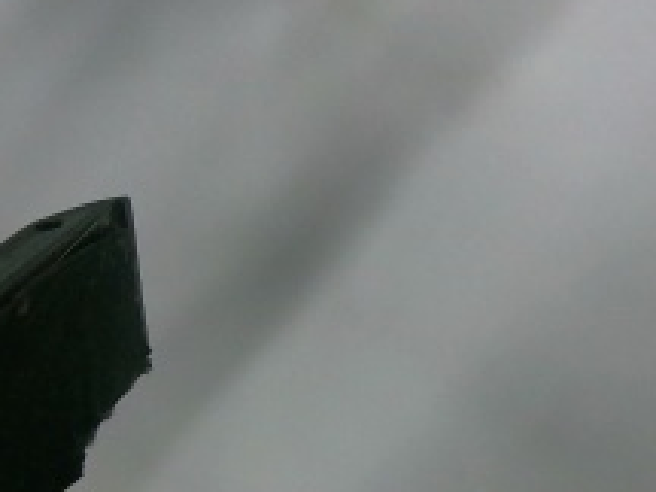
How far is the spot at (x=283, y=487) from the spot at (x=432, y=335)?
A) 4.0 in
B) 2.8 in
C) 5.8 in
B
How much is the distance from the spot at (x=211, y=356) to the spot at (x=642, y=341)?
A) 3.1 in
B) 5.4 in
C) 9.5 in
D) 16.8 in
B
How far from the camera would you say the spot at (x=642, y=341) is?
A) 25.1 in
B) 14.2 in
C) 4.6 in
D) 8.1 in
D
